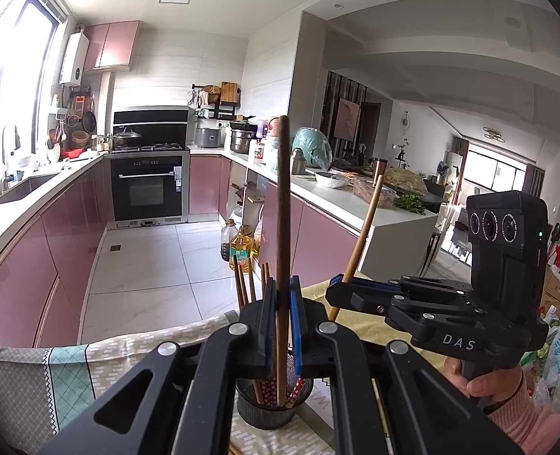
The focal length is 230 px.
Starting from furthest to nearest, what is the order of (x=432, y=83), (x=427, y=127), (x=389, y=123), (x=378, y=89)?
(x=427, y=127)
(x=389, y=123)
(x=378, y=89)
(x=432, y=83)

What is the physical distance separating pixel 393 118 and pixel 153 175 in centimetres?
440.5

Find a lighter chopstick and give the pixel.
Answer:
(362,244)

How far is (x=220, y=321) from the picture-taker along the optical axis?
0.377 meters

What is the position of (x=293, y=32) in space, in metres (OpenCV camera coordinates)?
(0.113, -1.653, 1.441)

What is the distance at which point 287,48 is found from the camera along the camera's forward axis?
5.101 ft

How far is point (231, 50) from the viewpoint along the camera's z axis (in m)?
2.199

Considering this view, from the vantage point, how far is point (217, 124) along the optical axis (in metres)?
2.526

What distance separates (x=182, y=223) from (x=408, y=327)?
2499 millimetres

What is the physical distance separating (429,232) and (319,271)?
63.6cm

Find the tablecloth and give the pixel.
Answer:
(36, 375)

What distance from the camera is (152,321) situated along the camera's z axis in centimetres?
113.2

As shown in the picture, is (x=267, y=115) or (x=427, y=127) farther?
(x=427, y=127)

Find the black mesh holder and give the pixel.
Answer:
[266, 410]

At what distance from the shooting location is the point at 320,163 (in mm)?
1678

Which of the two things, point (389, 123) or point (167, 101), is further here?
point (389, 123)

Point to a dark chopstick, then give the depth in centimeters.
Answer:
[281, 222], 10.7 centimeters

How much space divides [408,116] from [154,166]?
4882 mm

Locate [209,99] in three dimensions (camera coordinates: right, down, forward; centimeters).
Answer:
(-82.2, -149.7, 231.4)

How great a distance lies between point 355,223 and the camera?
2.656 feet

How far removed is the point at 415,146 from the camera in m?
4.497
